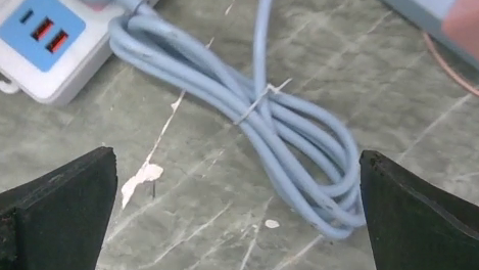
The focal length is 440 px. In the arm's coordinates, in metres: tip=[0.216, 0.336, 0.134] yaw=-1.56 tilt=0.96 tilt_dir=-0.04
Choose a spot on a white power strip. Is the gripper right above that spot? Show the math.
White power strip: pixel (36, 34)
Going straight down, the gripper lands at: (230, 151)
Error right in the picture ≈ -0.102 m
Error up in the picture ≈ 0.061 m
Picture right, in the arm's axes = (cos(yaw), sin(yaw)) = (cos(-1.56), sin(-1.56)) = (0.011, -1.000)
Picture up, in the arm's axes = (-sin(yaw), cos(yaw)) = (1.000, 0.011)
Move = error right × picture right + error up × picture up = -0.102 × (0.011, -1.000) + 0.061 × (1.000, 0.011) = (0.060, 0.103) m
New position = tip + move = (0.216, 0.336) + (0.060, 0.103) = (0.276, 0.439) m
Distance to move = √(0.060² + 0.103²) = 0.119 m
Lined up (within 0.02 m)? 0.119 ≥ 0.02, so no
